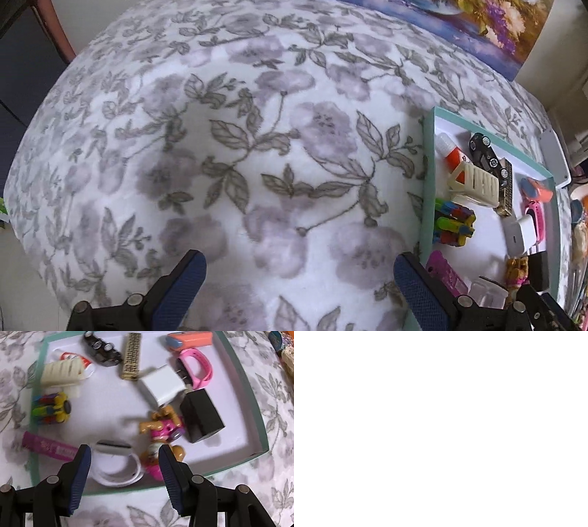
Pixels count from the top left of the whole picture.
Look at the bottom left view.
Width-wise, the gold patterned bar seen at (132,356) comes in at 2.3 centimetres.
